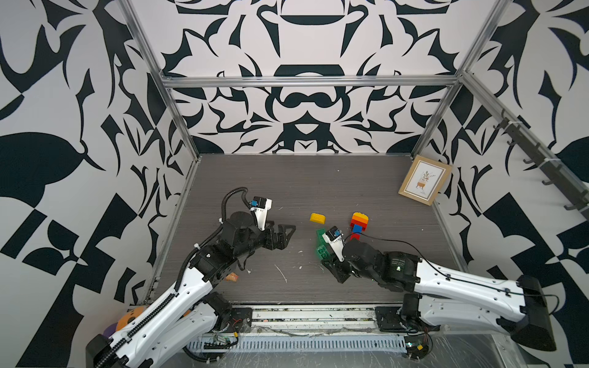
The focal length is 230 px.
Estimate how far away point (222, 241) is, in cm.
55.8
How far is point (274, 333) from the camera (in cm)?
73.2
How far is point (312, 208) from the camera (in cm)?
103.7
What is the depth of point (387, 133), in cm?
118.0
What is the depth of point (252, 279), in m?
0.84
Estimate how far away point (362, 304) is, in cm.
79.4
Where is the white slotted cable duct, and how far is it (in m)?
(382, 342), 0.722 m
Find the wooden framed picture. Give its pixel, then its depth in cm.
(426, 177), 100.9 cm
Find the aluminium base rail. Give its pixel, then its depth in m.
(267, 319), 0.766 m
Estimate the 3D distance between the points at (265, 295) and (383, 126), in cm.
92.2
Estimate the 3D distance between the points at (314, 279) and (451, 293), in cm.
45.9
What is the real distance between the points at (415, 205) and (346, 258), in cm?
63.8
